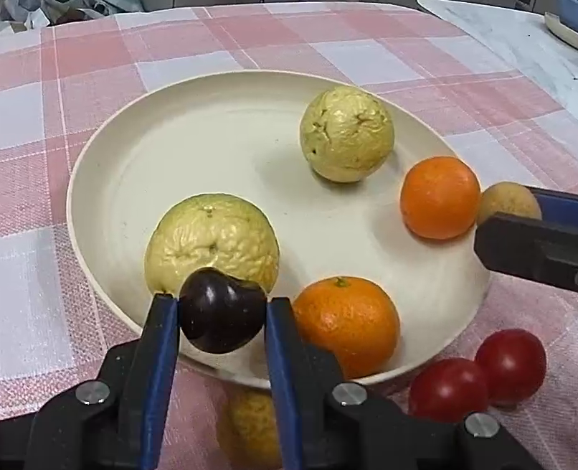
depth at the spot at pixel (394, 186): 23.9 cm
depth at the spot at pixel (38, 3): 101.9 cm
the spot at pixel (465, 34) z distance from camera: 45.7 cm
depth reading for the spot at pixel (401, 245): 21.2 cm
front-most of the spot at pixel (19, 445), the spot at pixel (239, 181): the spot at pixel (19, 445)
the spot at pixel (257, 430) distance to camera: 12.4 cm
